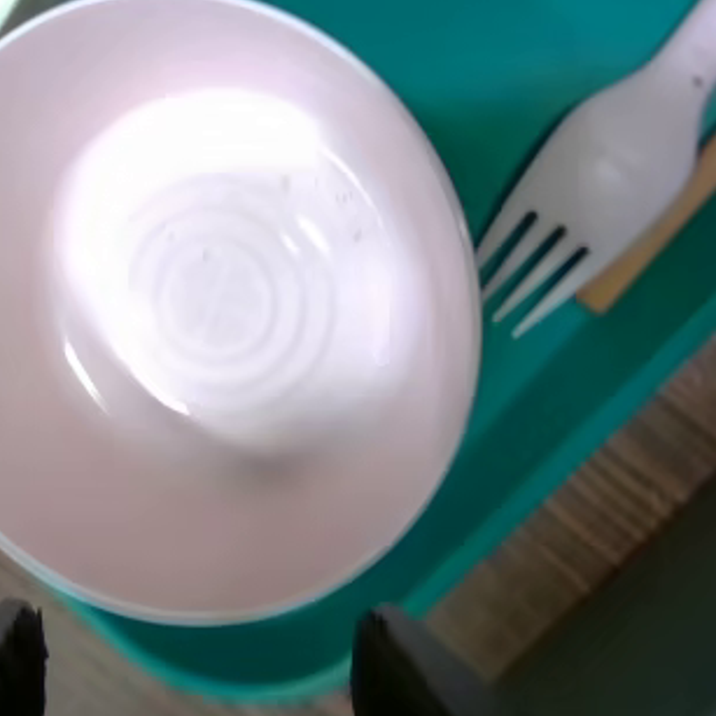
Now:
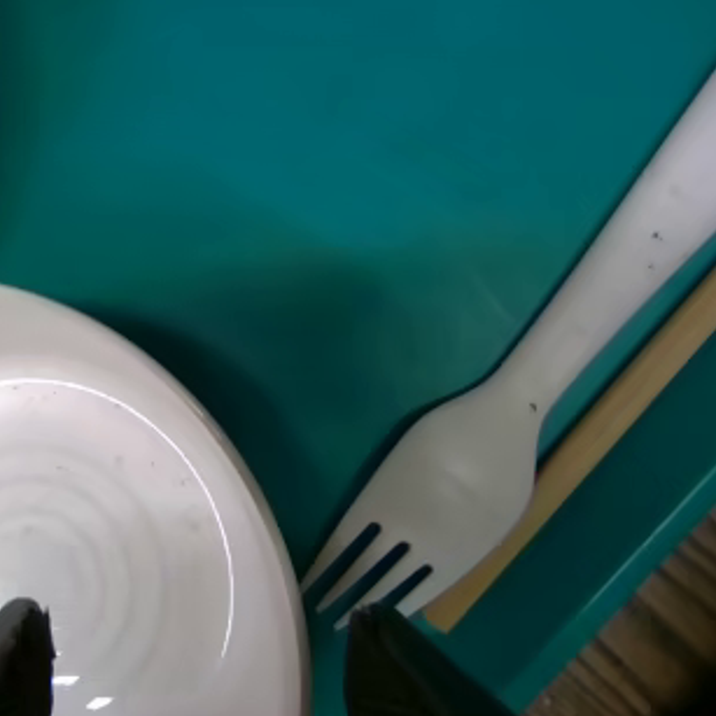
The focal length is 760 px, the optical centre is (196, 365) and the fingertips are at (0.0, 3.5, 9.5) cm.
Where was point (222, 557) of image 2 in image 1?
[385, 265]
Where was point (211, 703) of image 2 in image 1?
[370, 408]
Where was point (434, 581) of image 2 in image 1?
[589, 263]
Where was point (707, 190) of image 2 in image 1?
out of view
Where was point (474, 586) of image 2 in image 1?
[628, 268]
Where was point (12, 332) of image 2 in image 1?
[200, 45]
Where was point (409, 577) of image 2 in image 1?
[567, 259]
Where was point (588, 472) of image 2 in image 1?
out of view
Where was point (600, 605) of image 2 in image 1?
out of view
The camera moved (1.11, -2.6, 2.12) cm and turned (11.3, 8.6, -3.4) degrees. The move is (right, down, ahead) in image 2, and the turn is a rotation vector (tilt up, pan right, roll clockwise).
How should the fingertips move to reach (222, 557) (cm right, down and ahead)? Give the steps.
Match in image 1: (385, 265)
Lens distortion: small
With the camera's turn undone = (385, 265) rotated by (-11.3, -8.6, 3.4) degrees = (267, 424)
Shift in y = 424 − 557 = -133 px
Pixels from centre = 424 − 365 = 59 px
Depth = (focal length × move down − pixels from centre × move ahead) / shift = (760 × (-2.6) − 59 × 2.12) / (-133) = (-1976 − 125.08) / (-133) = -2101.08 / (-133) = 15.8 cm
Right of the camera = (x − centre x) × depth / focal length = (222 − 196) × 15.8 / 760 = 0.5 cm
Down from the camera = (y − centre y) × depth / focal length = (557 − 365) × 15.8 / 760 = 4.0 cm
Offset = (right, down, depth) − fingertips = (0.5, 4.0, 15.8) − (0.0, 3.5, 9.5) = (0.5, 0.5, 6.3) cm
Between the fingers? no
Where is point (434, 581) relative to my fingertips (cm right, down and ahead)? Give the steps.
Match in image 1: (589, 263)
Lens distortion: small
With the camera's turn undone = (589, 263) rotated by (-11.3, -8.6, 3.4) degrees = (453, 434)
Shift in y = 434 − 581 = -147 px
Pixels from centre = 434 − 365 = 69 px
Depth = (focal length × move down − pixels from centre × move ahead) / shift = (760 × (-2.6) − 69 × 2.12) / (-147) = (-1976 − 146.28) / (-147) = -2122.28 / (-147) = 14.4 cm
Right of the camera = (x − centre x) × depth / focal length = (434 − 196) × 14.4 / 760 = 4.5 cm
Down from the camera = (y − centre y) × depth / focal length = (581 − 365) × 14.4 / 760 = 4.1 cm
Offset = (right, down, depth) − fingertips = (4.5, 4.1, 14.4) − (0.0, 3.5, 9.5) = (4.5, 0.6, 4.9) cm
Between the fingers? no
